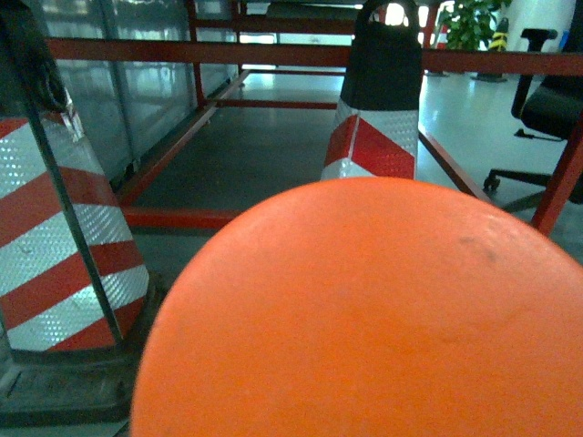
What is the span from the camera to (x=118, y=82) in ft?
4.273

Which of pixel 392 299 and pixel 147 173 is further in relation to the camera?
pixel 147 173

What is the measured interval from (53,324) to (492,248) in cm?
72.5

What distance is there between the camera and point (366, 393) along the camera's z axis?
0.218 ft

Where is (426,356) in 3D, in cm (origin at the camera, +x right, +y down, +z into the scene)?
(2.5, 2.5, 6.9)

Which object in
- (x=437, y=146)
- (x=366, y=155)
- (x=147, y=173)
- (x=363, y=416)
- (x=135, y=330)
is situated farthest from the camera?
(x=437, y=146)

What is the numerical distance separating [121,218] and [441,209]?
719 millimetres

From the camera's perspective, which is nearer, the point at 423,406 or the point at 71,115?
the point at 423,406

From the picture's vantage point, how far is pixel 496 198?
1448 mm

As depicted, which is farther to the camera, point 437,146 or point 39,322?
point 437,146

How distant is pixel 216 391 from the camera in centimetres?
6.8

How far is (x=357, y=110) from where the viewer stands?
535mm

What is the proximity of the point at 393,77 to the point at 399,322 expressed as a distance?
20.32 inches

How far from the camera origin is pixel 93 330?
63.6 cm

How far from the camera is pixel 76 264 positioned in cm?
58.2

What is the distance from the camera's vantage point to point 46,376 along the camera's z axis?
2.114 ft

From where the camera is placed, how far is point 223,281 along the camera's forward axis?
0.257 feet

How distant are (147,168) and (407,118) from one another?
996mm

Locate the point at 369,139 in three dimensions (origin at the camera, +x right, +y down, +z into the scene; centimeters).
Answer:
(10.9, -13.1, 54.9)

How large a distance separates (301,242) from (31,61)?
0.583 m

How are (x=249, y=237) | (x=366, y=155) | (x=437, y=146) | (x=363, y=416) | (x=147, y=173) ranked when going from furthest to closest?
(x=437, y=146) > (x=147, y=173) > (x=366, y=155) > (x=249, y=237) > (x=363, y=416)

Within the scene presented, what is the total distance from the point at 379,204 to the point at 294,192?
0.072 ft

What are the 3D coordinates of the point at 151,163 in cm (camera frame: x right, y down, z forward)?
(-52.0, -22.7, 131.4)
